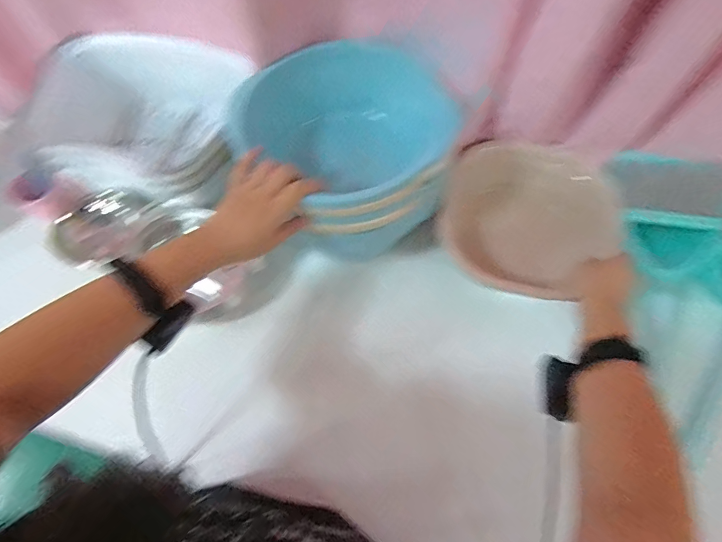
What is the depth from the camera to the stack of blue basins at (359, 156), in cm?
56.4
